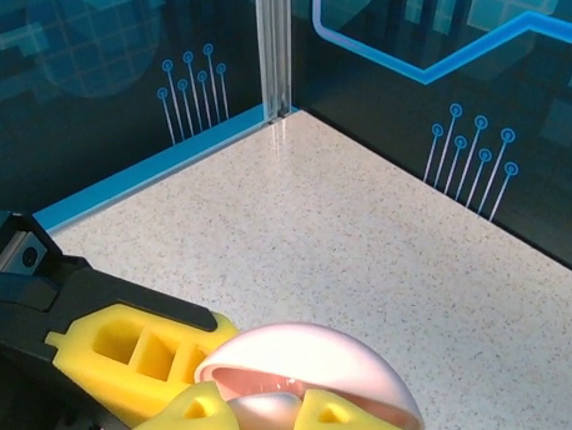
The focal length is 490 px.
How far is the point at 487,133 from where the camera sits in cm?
61.5

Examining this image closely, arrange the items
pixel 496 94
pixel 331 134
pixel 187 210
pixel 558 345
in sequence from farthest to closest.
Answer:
1. pixel 331 134
2. pixel 187 210
3. pixel 496 94
4. pixel 558 345

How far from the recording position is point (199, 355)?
4.52 inches

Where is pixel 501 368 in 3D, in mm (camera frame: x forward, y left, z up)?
(511, -225, -160)

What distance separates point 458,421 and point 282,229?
31.5cm

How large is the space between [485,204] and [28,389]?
0.639 m

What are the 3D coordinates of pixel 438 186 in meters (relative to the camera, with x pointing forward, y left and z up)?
(0.714, -0.219, 0.040)

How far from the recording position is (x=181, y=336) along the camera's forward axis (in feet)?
0.379

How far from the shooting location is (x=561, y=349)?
0.526 metres

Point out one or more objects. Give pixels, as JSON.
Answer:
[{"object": "clear corner post", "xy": [271, 20]}]

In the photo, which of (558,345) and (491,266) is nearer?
(558,345)

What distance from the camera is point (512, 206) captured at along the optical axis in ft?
2.081

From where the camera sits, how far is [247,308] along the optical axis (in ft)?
1.872

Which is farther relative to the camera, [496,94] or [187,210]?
[187,210]

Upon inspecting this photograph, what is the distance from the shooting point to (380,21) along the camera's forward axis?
26.28 inches

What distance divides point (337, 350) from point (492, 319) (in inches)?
20.37

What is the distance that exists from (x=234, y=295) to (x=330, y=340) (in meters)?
0.497

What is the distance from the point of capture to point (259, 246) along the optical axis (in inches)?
25.21
